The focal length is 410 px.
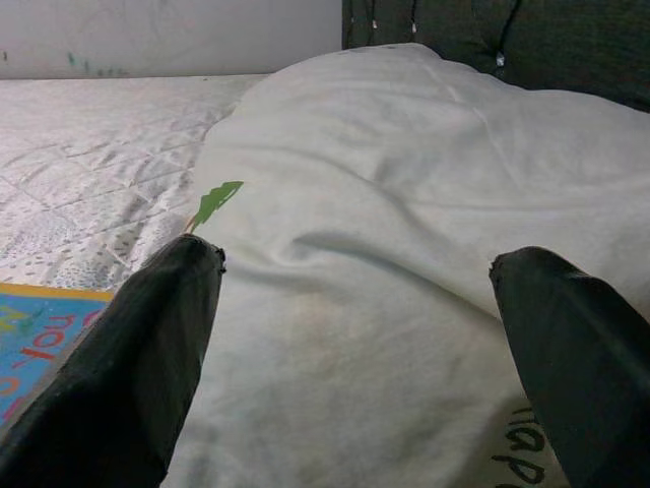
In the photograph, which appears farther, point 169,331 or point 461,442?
point 461,442

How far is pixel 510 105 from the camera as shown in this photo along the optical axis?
0.779 ft

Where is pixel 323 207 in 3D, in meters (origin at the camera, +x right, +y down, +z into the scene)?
(-0.002, -0.015, 0.196)

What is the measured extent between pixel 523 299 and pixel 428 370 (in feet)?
0.263

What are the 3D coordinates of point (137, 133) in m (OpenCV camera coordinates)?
(-0.365, -0.203, 0.795)

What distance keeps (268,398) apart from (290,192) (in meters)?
0.101

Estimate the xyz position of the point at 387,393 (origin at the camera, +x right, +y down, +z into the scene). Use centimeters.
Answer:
(2.4, 6.1, 16.3)

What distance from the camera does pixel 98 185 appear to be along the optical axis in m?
0.586

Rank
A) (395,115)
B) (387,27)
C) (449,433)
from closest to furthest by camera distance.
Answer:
1. (449,433)
2. (395,115)
3. (387,27)

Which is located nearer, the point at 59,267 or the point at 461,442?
the point at 461,442

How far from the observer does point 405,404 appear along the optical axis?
16.2 centimetres

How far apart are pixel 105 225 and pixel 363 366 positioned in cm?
43.1

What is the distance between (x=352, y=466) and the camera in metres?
0.169

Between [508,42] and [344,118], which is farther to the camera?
[508,42]

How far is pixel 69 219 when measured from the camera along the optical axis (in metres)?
0.503

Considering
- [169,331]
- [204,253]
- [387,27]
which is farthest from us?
[387,27]

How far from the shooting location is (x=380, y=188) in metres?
0.195

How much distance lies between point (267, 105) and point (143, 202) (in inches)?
11.16

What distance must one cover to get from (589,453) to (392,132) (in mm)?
188

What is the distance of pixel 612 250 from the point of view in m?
0.142

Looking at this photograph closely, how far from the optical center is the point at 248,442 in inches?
6.93

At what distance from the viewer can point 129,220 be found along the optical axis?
0.502 metres

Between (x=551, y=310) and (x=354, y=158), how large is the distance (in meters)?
0.155
